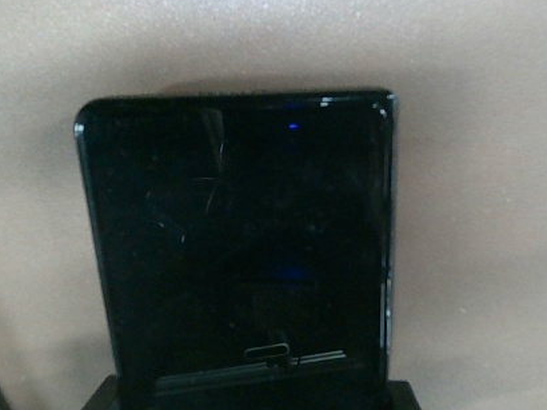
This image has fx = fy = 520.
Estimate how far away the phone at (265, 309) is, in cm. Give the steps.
Physical span ≈ 6.8 cm
Endpoints: (107, 309), (390, 309)
Span in pixels = 390 − 107 = 283 px
Distance = focal length × physical span ÷ span in pixels = 520 × 6.8 ÷ 283 = 12.5 cm
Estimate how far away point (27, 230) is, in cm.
14.3
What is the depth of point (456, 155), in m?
0.137
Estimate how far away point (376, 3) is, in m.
0.125
